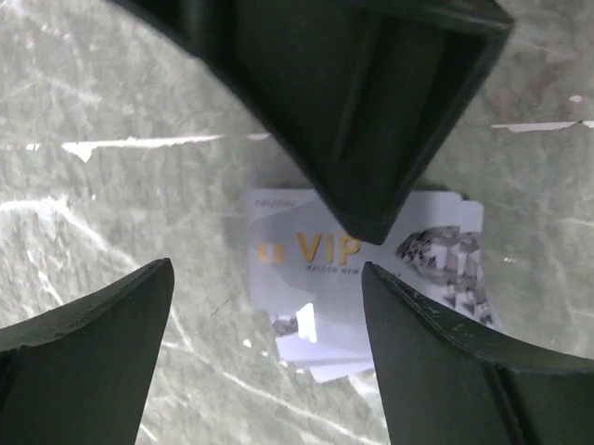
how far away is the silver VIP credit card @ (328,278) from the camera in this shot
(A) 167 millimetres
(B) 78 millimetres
(A) 167 millimetres

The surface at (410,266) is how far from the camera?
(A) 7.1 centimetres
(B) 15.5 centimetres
(B) 15.5 centimetres

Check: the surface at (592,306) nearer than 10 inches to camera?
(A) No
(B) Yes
(B) Yes

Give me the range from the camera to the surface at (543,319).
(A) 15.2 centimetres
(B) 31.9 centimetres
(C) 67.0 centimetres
(A) 15.2 centimetres

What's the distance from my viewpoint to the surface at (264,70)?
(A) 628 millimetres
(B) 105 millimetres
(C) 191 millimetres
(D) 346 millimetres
(B) 105 millimetres

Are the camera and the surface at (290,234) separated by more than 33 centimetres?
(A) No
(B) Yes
(A) No

